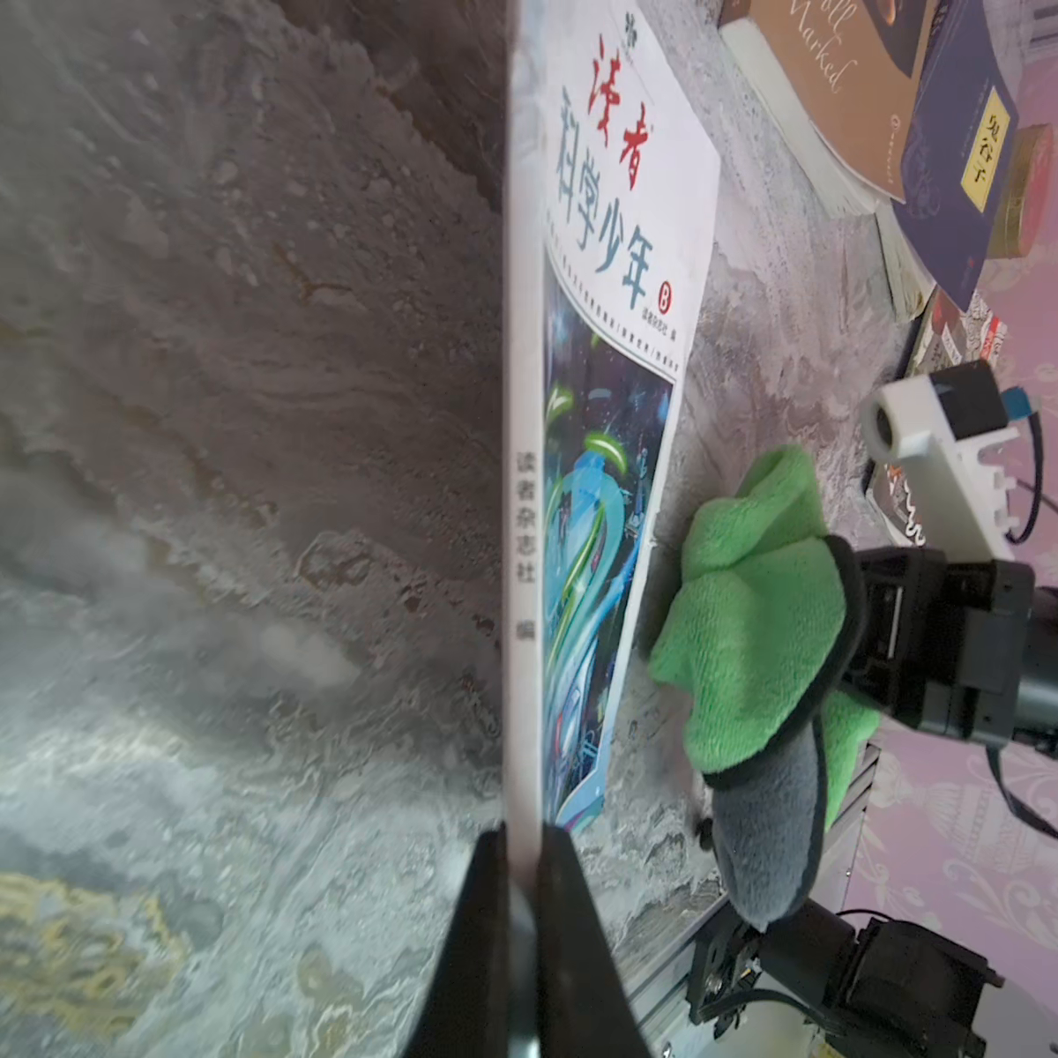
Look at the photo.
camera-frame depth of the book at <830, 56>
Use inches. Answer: 10.5 in from the camera.
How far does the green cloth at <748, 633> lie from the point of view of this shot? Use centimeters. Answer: Looks like 24.5 cm.
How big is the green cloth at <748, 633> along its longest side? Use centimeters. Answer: Maybe 13.8 cm.
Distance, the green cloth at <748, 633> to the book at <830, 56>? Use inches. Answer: approx 9.6 in
